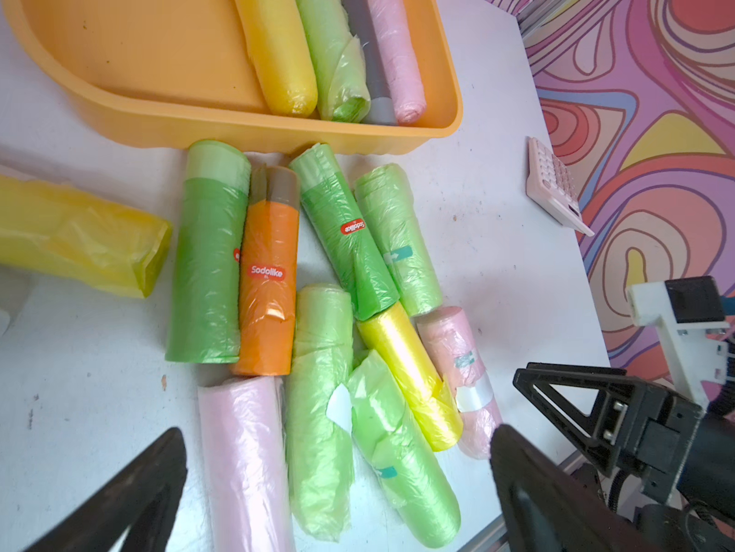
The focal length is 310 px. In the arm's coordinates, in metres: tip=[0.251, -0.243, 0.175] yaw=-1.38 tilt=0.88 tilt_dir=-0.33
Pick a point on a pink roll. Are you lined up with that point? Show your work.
Pink roll: at (239, 407)
Where the gripper would land if it went straight down: (239, 402)
Error right in the picture ~ 0.000 m
Error up in the picture ~ -0.002 m
Picture right, in the arm's axes = (cos(yaw), sin(yaw)) = (cos(-1.38), sin(-1.38)) = (0.190, -0.982)
Picture up, in the arm's axes = (-sin(yaw), cos(yaw)) = (0.982, 0.190)
Move = error right * picture right + error up * picture up = 0.000 * (0.190, -0.982) + (-0.002) * (0.982, 0.190) = (-0.002, 0.000) m
Target = tip + move = (0.251, -0.243) + (-0.002, 0.000) = (0.249, -0.243) m
Distance to move = sqrt((-0.002)**2 + 0.000**2) = 0.002 m
Lined up (within 0.02 m)? 0.002 < 0.02, so yes
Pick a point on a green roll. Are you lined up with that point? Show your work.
Green roll: at (202, 330)
Where the gripper would land if it went straight down: (239, 402)
Error right in the picture ~ -0.025 m
Error up in the picture ~ 0.041 m
Picture right, in the arm's axes = (cos(yaw), sin(yaw)) = (cos(-1.38), sin(-1.38)) = (0.190, -0.982)
Picture up, in the arm's axes = (-sin(yaw), cos(yaw)) = (0.982, 0.190)
Move = error right * picture right + error up * picture up = -0.025 * (0.190, -0.982) + 0.041 * (0.982, 0.190) = (0.036, 0.032) m
Target = tip + move = (0.251, -0.243) + (0.036, 0.032) = (0.287, -0.211) m
Distance to move = sqrt(0.036**2 + 0.032**2) = 0.048 m
Lined up (within 0.02 m)? 0.048 >= 0.02, so no
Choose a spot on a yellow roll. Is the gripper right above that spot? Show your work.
Yellow roll: at (389, 334)
Where the gripper would land if it went straight down: (239, 402)
Error right in the picture ~ 0.126 m
Error up in the picture ~ 0.044 m
Picture right, in the arm's axes = (cos(yaw), sin(yaw)) = (cos(-1.38), sin(-1.38)) = (0.190, -0.982)
Picture up, in the arm's axes = (-sin(yaw), cos(yaw)) = (0.982, 0.190)
Move = error right * picture right + error up * picture up = 0.126 * (0.190, -0.982) + 0.044 * (0.982, 0.190) = (0.067, -0.115) m
Target = tip + move = (0.251, -0.243) + (0.067, -0.115) = (0.318, -0.358) m
Distance to move = sqrt(0.067**2 + (-0.115)**2) = 0.133 m
Lined up (within 0.02 m)? 0.133 >= 0.02, so no
